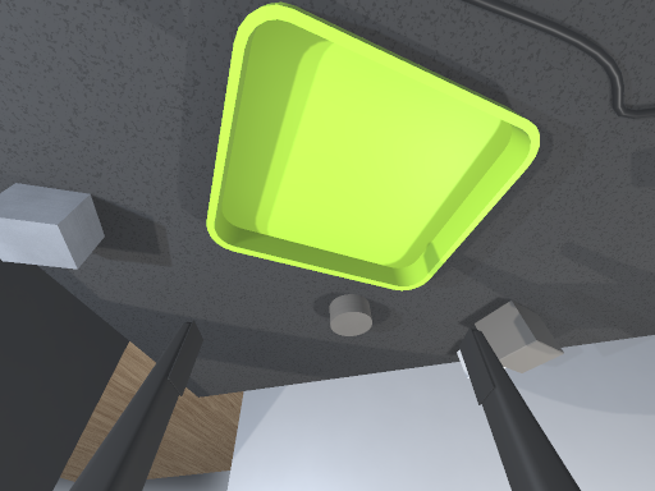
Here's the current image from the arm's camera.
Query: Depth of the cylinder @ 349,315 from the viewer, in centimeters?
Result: It's 31.3 centimeters away.
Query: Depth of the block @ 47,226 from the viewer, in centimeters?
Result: It's 20.5 centimeters away.
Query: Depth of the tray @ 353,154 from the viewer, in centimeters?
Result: It's 21.8 centimeters away.
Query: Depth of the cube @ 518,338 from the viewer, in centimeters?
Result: It's 32.1 centimeters away.
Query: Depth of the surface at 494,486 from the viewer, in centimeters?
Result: It's 46.3 centimeters away.
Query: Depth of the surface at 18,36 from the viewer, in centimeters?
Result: It's 16.8 centimeters away.
